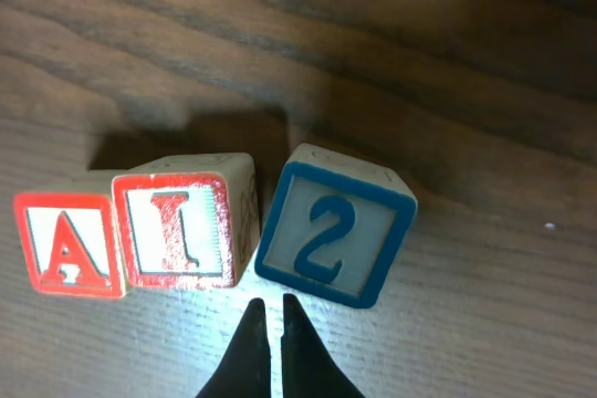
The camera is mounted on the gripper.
The axial distance from the jaws to the red-faced block @ (63,210) is 0.4 inches.
To face the red-faced block @ (63,210) head-on, the hand should translate 2.0 inches to the left and 1.2 inches up.
